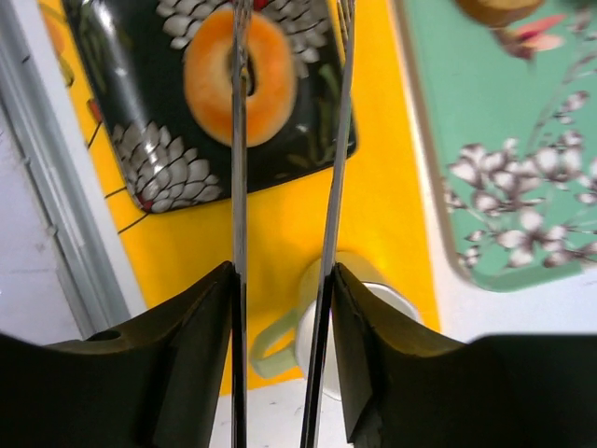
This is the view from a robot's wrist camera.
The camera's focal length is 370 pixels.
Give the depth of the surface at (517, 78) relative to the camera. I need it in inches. 11.9
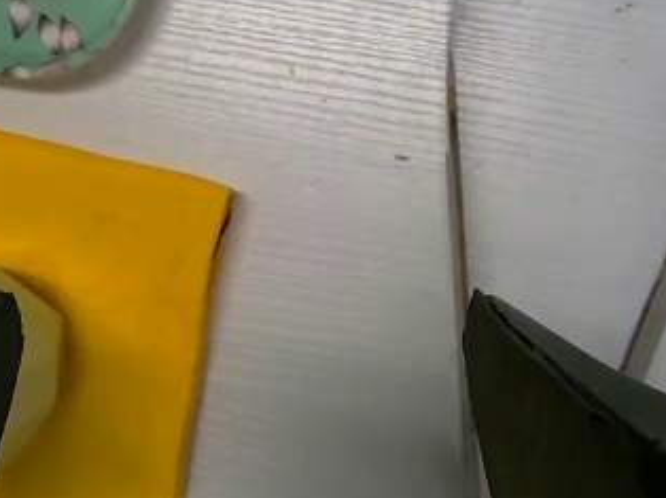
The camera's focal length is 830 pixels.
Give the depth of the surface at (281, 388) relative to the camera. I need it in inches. 12.3
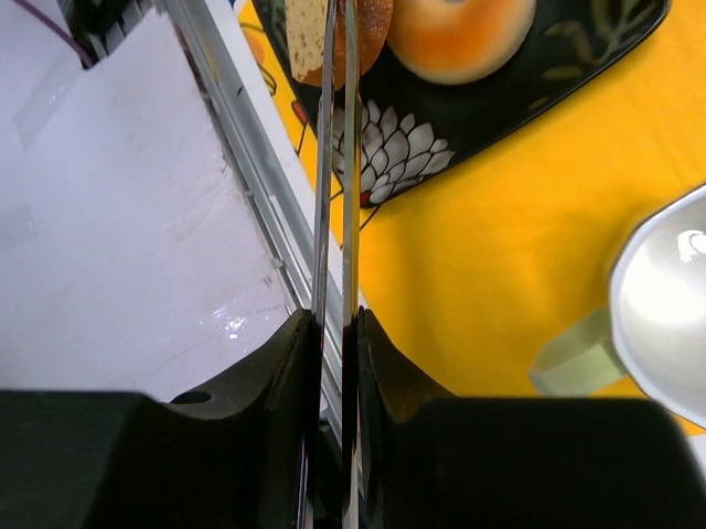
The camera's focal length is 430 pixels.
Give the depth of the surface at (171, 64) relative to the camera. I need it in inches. 14.6
